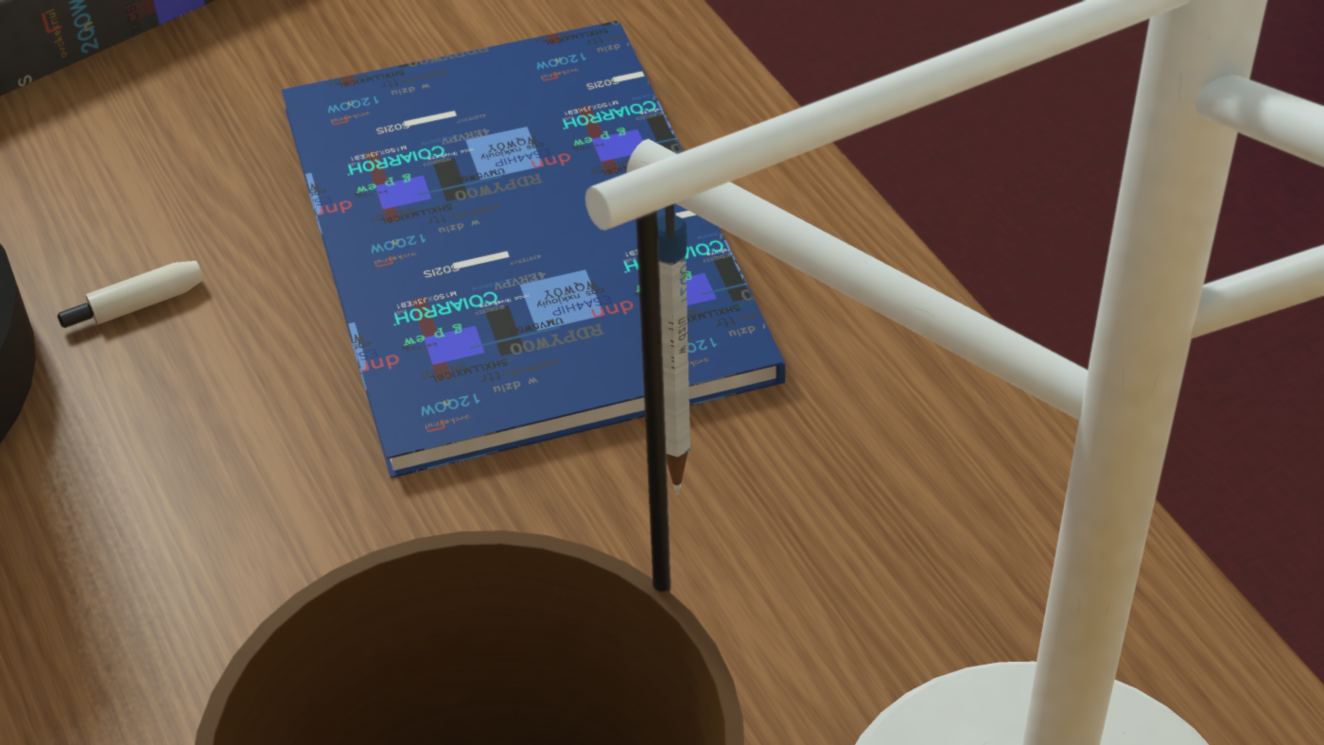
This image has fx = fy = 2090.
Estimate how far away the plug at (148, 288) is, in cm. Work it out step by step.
Real size ≈ 4.9 cm
Endpoints: (58, 321), (200, 270)
Apparent size = √((200 − 58)² + (321 − 270)²) = 151 px
Distance = focal length × real size ÷ apparent size = 2090 × 4.9 ÷ 151 = 67.8 cm
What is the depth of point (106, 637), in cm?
60.6
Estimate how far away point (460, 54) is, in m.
0.775
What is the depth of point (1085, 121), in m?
2.209
